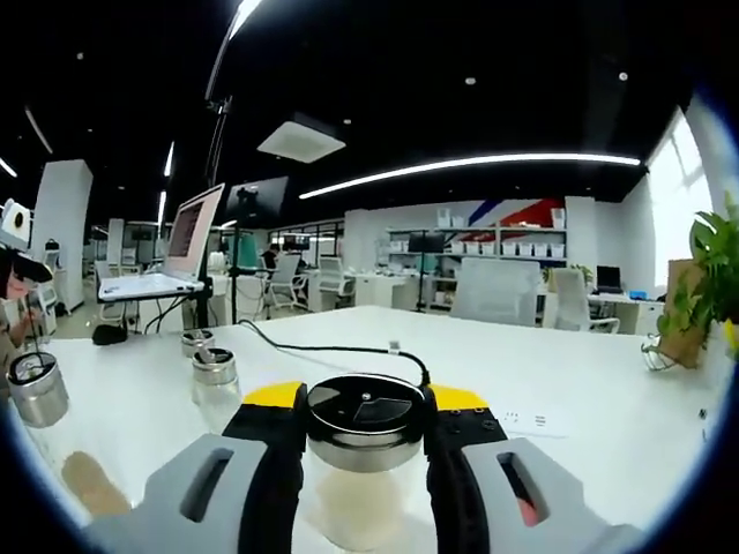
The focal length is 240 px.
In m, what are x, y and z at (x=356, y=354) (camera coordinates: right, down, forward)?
(-0.022, 0.160, 0.479)

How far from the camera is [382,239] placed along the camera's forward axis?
5.475 meters

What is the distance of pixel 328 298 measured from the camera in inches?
153.83

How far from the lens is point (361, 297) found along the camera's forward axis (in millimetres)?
3539

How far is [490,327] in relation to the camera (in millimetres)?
730

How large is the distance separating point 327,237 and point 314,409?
5741mm

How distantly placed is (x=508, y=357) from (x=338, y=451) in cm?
50.1

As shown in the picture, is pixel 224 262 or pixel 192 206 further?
pixel 224 262

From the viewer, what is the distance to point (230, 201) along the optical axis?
1.671 m

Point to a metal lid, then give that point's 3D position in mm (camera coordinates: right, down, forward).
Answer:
[366,429], at (0, 59, 80)

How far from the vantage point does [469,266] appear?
125.6 centimetres

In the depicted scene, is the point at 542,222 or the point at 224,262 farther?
the point at 542,222

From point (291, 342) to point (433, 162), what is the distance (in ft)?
11.560

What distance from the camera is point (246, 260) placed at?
5.777ft

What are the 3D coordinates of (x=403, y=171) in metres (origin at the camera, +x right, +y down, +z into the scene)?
(0.580, -1.678, 3.611)

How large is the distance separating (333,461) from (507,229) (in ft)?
16.150

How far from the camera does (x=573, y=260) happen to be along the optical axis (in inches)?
125.17

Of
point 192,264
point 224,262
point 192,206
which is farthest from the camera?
point 224,262
